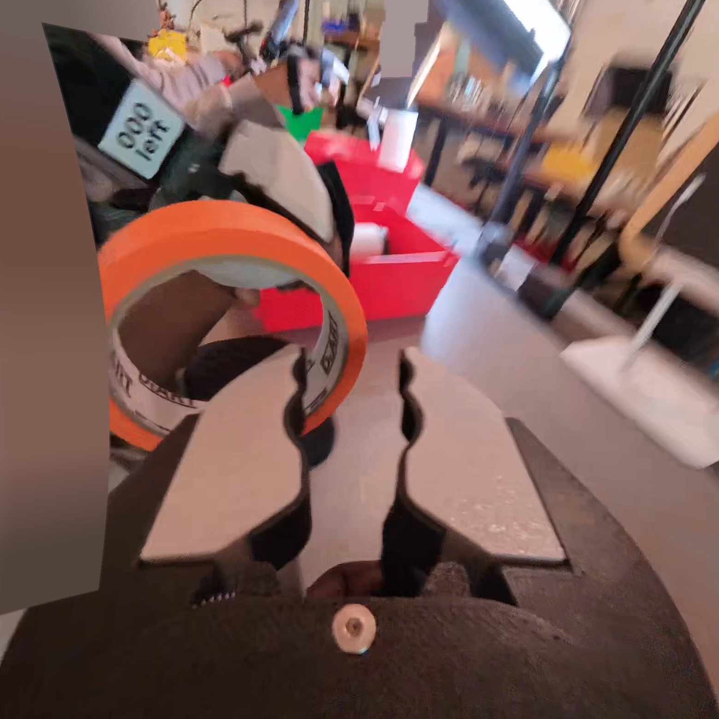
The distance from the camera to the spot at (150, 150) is 8.2 inches.
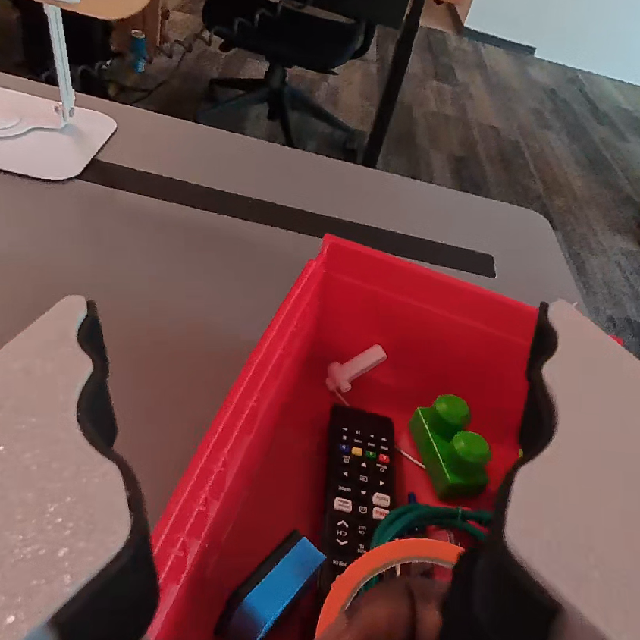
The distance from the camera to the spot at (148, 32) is 107.6 inches.
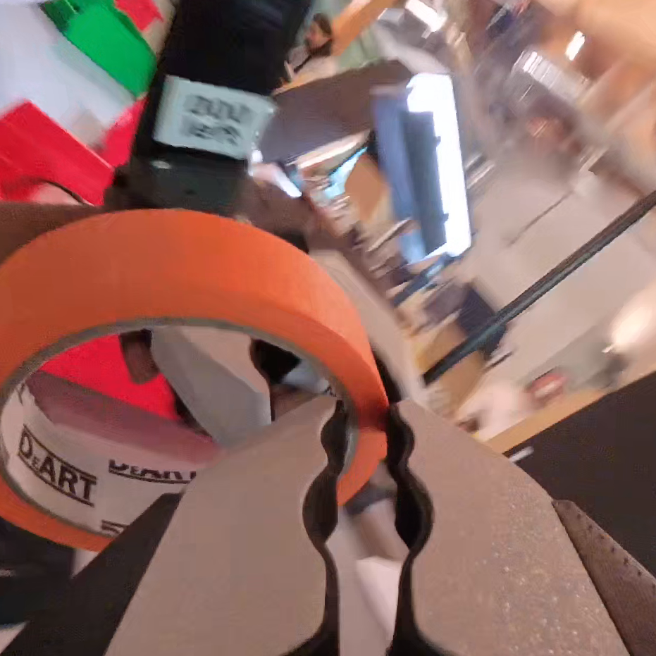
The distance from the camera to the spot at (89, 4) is 57.2 inches.
